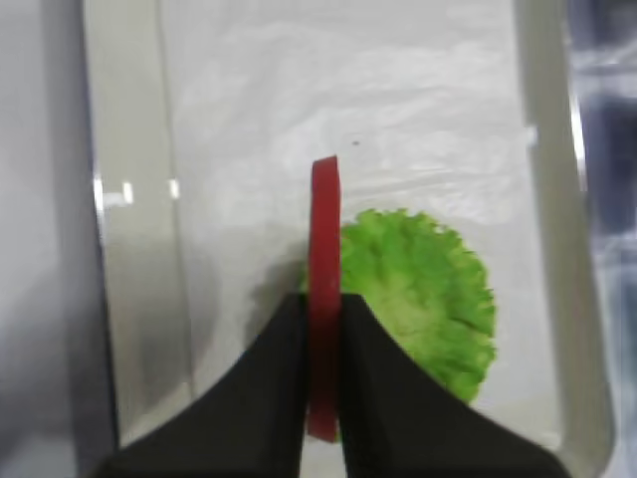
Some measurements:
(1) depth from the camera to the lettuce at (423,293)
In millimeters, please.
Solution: 248 mm, roughly.
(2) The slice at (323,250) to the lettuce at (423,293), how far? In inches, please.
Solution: roughly 6 in
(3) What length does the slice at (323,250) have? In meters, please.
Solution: It comes to about 0.07 m.
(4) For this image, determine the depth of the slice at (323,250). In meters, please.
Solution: Around 0.11 m.
